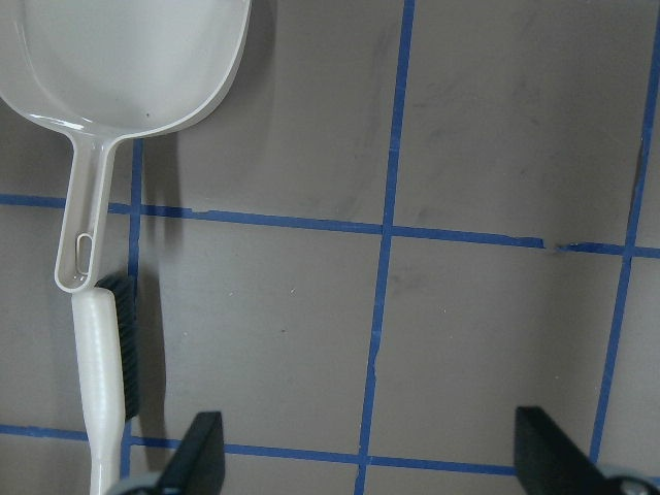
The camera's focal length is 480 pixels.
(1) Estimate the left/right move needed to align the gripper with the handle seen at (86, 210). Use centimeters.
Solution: left 21.9
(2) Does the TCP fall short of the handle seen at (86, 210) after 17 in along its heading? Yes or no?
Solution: No.
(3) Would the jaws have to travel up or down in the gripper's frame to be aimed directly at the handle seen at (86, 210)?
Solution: up
